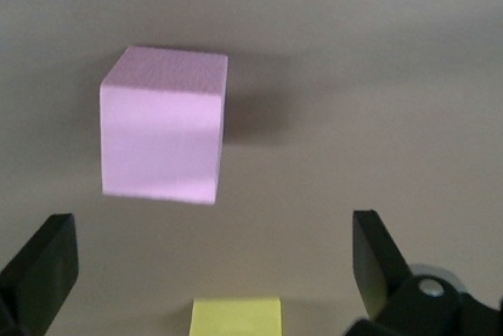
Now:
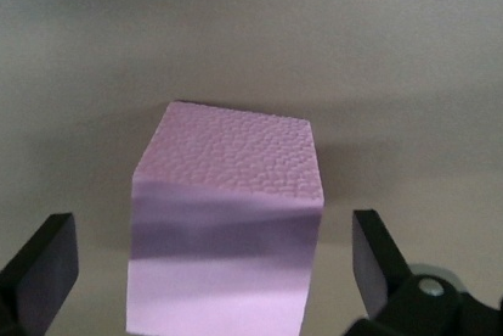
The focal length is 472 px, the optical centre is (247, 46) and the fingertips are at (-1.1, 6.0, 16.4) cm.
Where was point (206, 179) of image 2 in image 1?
[147, 86]
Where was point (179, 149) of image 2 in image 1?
[132, 72]
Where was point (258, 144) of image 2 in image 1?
[186, 68]
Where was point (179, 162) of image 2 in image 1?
[131, 78]
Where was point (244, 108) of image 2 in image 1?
[182, 49]
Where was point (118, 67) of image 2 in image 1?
[91, 23]
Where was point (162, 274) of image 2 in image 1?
[121, 147]
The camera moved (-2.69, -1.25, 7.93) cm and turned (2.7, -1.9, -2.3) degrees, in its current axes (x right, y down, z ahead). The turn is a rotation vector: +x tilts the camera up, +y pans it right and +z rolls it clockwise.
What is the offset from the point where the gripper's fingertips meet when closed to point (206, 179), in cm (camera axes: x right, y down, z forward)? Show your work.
In image 1: (147, 86)
Lens distortion: small
Corrected for the turn = (147, 86) rotated by (-2.7, 1.9, 2.3) degrees = (161, 104)
Disparity in y = 104 − 179 = -75 px
Pixels from centre = 104 − 46 = 58 px
Depth = (focal length × move down − pixels from centre × move ahead) ÷ disparity = (472 × (-1.25) − 58 × 7.93) ÷ (-75) = (-590 − 459.94) ÷ (-75) = -1049.94 ÷ (-75) = 14.0 cm
Right of the camera = (x − centre x) × depth ÷ focal length = (206 − 247) × 14.0 ÷ 472 = -1.2 cm
Down from the camera = (y − centre y) × depth ÷ focal length = (179 − 46) × 14.0 ÷ 472 = 3.9 cm
Offset = (right, down, depth) − fingertips = (-1.2, 3.9, 14.0) − (-1.1, 6.0, 16.4) = (-0.1, -2.1, -2.4) cm
Is that point where the fingertips would close? no
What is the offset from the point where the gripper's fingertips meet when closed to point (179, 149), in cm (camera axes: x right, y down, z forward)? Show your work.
In image 1: (132, 72)
Lens distortion: small
Corrected for the turn = (132, 72) rotated by (-2.7, 1.9, 2.3) degrees = (147, 90)
Disparity in y = 90 − 149 = -59 px
Pixels from centre = 90 − 46 = 44 px
Depth = (focal length × move down − pixels from centre × move ahead) ÷ disparity = (472 × (-1.25) − 44 × 7.93) ÷ (-59) = (-590 − 348.92) ÷ (-59) = -938.92 ÷ (-59) = 15.9 cm
Right of the camera = (x − centre x) × depth ÷ focal length = (179 − 247) × 15.9 ÷ 472 = -2.3 cm
Down from the camera = (y − centre y) × depth ÷ focal length = (149 − 46) × 15.9 ÷ 472 = 3.5 cm
Offset = (right, down, depth) − fingertips = (-2.3, 3.5, 15.9) − (-1.1, 6.0, 16.4) = (-1.2, -2.5, -0.5) cm
Is that point where the fingertips would close? no
